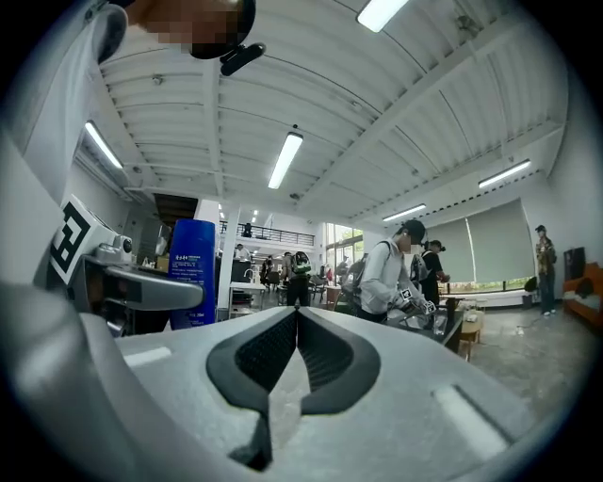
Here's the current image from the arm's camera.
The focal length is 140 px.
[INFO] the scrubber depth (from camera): Scrubber not visible
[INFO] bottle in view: Yes
